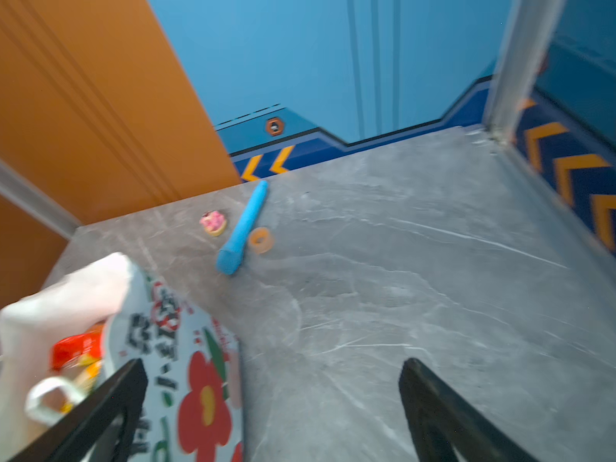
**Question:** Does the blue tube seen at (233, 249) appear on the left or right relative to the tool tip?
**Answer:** left

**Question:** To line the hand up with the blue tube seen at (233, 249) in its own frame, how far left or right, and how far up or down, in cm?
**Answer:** left 7.1 / down 18.3

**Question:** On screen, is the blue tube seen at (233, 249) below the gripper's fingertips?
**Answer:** no

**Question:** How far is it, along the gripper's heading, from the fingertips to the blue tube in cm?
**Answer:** 37.3

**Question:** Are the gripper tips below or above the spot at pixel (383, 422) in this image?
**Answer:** above

